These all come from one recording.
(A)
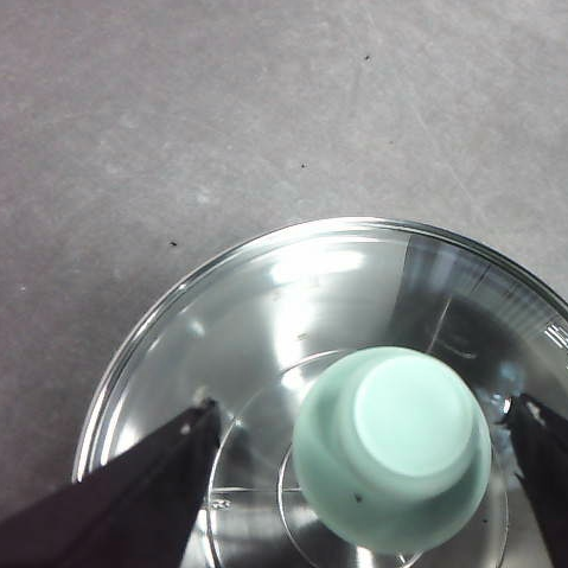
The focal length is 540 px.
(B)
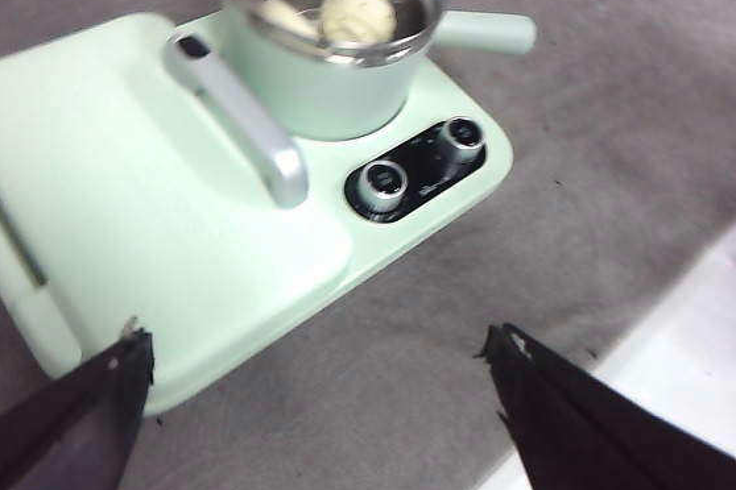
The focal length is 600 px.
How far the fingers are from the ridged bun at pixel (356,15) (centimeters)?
33.5 cm.
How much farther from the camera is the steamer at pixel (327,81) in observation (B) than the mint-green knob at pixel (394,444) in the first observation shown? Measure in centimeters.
28.3 cm.
